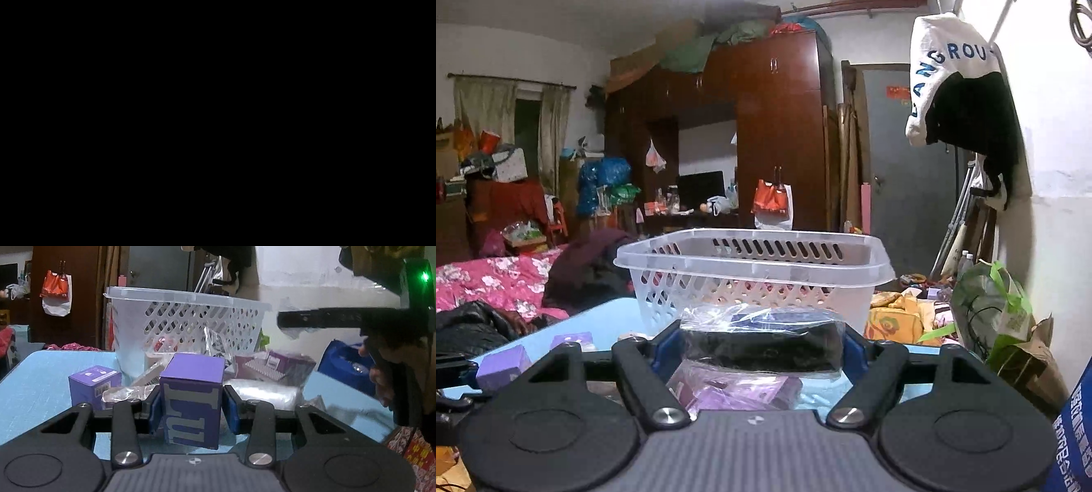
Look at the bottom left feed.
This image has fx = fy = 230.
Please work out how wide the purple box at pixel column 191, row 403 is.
3.4 centimeters.
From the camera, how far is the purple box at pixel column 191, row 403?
12.7 centimeters.
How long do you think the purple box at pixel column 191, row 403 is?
6.0 centimeters.
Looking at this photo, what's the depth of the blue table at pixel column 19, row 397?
21.0 centimeters.
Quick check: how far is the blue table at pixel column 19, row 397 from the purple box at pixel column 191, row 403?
22.8 centimeters.
